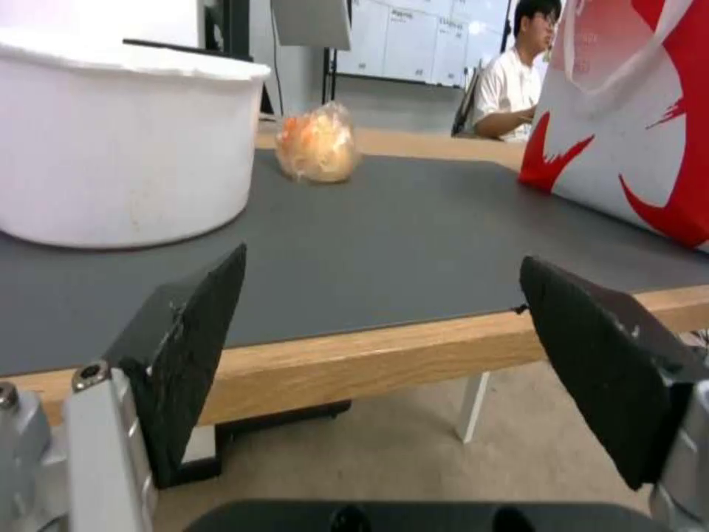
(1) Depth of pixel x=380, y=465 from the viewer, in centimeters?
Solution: 112.7 cm
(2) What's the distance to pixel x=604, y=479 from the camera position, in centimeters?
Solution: 118.8 cm
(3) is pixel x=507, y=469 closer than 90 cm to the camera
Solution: no
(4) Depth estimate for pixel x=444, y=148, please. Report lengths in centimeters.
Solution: 72.6 cm
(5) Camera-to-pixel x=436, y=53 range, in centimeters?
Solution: 300.2 cm
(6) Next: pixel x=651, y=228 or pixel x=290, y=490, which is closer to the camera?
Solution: pixel x=651, y=228
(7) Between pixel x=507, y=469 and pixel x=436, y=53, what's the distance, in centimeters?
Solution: 261.0 cm
